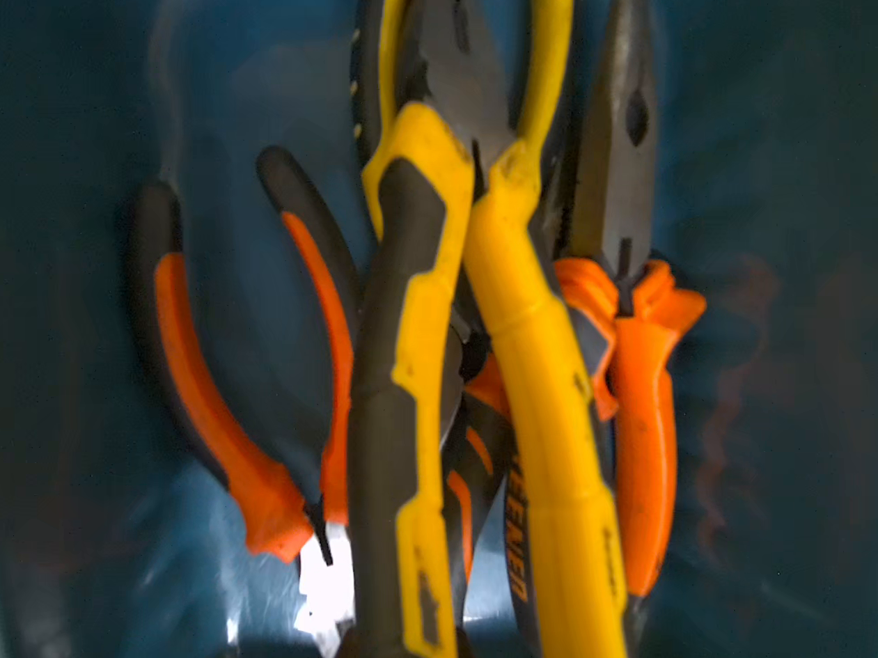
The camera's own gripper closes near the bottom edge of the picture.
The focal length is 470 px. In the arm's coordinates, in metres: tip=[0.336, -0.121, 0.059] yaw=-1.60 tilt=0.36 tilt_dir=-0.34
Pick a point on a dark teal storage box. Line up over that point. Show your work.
Dark teal storage box: pixel (827, 443)
Where the gripper would land: (381, 552)
Gap right in the image ≈ 0.091 m
Gap up in the image ≈ 0.038 m
Image right, in the arm's axes = (cos(yaw), sin(yaw)) = (cos(-1.60), sin(-1.60)) = (-0.029, -1.000)
Image up, in the arm's axes = (-sin(yaw), cos(yaw)) = (1.000, -0.029)
Move = gap right × image right + gap up × image up = 0.091 × (-0.029, -1.000) + 0.038 × (1.000, -0.029) = (0.035, -0.092) m
Target = tip + move = (0.336, -0.121) + (0.035, -0.092) = (0.371, -0.213) m
Distance to move = √(0.035² + (-0.092)²) = 0.098 m
Lined up before moving (within 0.02 m)? 0.098 ≥ 0.02, so no
